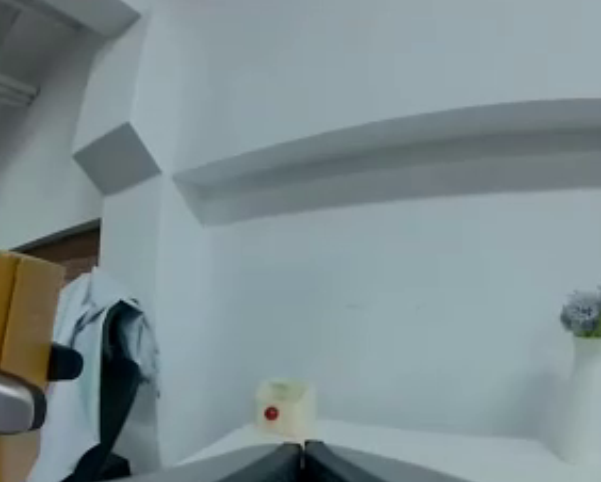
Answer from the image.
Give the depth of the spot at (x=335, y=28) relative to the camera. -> 88.0 cm
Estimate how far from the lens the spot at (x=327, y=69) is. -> 86.4 cm
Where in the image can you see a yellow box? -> (x=18, y=335)
